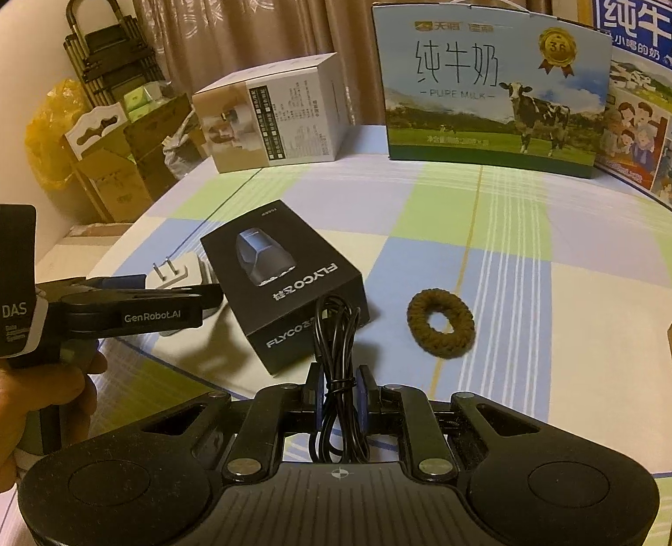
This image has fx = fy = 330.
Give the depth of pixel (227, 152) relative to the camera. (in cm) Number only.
42.6
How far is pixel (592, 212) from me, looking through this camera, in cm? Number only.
26.9
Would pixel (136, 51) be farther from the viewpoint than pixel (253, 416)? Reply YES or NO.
YES.
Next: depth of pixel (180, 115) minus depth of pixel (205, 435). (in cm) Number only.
95.7
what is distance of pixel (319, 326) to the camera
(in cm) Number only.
15.0
